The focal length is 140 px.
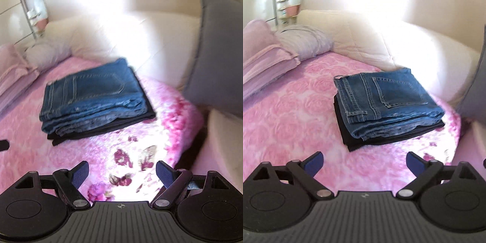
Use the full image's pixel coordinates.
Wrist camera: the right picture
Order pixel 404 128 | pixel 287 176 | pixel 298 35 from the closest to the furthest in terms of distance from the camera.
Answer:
pixel 287 176 < pixel 404 128 < pixel 298 35

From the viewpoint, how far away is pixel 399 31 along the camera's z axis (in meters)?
0.567

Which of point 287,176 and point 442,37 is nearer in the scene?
point 287,176

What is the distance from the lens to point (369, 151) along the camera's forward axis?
41.5 cm

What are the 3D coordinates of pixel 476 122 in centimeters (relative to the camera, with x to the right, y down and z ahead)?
(53.1, 0.1, 50.4)

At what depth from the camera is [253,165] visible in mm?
350

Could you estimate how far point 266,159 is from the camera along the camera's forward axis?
372 mm

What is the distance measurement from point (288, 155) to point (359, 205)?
41.9 centimetres

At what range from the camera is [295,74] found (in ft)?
2.262

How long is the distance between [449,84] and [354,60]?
556 mm

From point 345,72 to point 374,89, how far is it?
33.9cm

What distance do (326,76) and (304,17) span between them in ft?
2.553

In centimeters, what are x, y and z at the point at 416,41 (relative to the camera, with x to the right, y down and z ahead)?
(24.0, -37.7, 54.3)

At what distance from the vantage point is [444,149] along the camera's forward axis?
1.416 feet

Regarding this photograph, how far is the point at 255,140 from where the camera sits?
41.2cm

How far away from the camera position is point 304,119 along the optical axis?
19.17 inches
